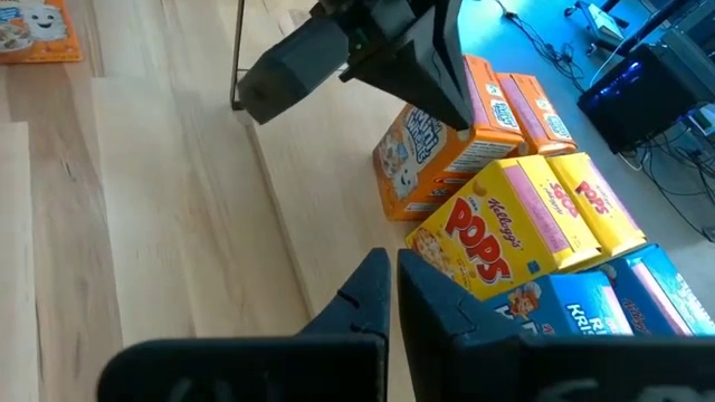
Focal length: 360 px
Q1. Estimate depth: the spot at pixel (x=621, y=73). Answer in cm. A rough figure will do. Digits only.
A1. 227

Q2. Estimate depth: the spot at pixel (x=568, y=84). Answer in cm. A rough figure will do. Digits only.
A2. 255

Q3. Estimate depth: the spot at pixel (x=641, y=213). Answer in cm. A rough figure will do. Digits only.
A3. 207

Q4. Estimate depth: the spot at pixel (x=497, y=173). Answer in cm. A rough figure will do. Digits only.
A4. 21

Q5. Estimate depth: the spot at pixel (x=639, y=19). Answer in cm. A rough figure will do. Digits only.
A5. 325

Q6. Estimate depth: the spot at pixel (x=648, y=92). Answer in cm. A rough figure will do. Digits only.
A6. 214

